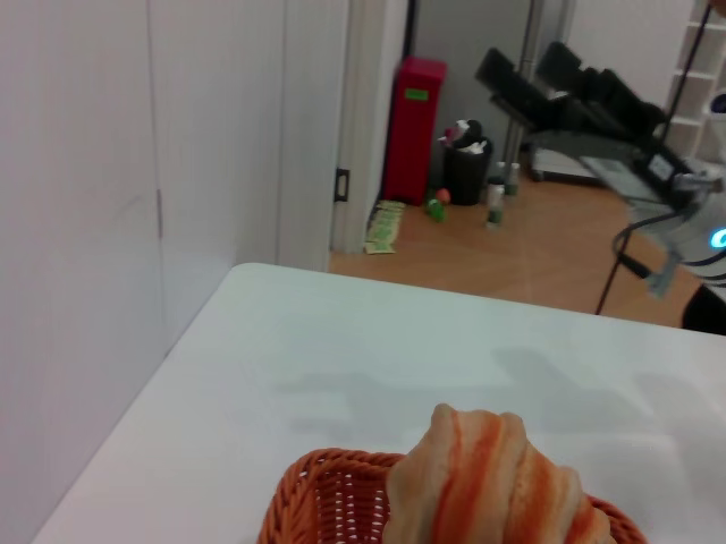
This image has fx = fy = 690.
Prompt: which one is more distant point [76, 65] or the red bin at [415, 125]
Response: red bin at [415, 125]

Prompt: How much greater is the camera distance to point [589, 196] than to point [415, 309]? (in centimeters)
Response: 227.8

Prompt: Quick check: how far is point [76, 65] from the red bin at [415, 125]? (in centimeters)
Response: 228.0

Prompt: How far from the camera would you say point [101, 36] is? (in centimeters)
Response: 42.6

Prompt: how far between point [589, 196] and point [382, 351]
(in centimeters)
Response: 259.1

Prompt: How far away from the viewer does point [150, 299] sit? (in centimeters)
Response: 56.4

Prompt: Depth order question: does point [382, 351] come after point [104, 23] going away from the camera? (yes/no)
Response: yes

Prompt: how far between point [101, 36] and point [415, 309]
(in centimeters)
Response: 42.9

